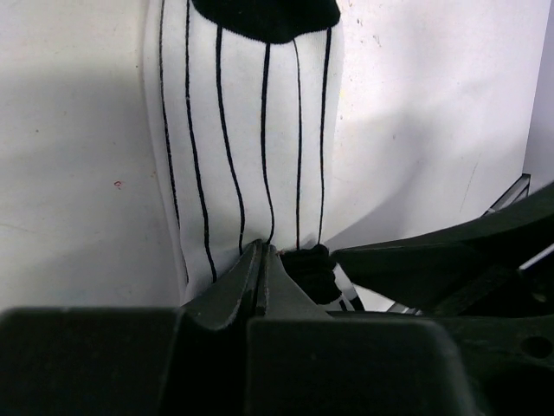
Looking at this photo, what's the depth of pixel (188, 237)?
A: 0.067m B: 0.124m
B
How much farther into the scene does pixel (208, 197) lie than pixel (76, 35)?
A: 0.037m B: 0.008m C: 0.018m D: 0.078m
A
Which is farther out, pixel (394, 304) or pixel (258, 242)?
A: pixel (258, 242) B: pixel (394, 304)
B
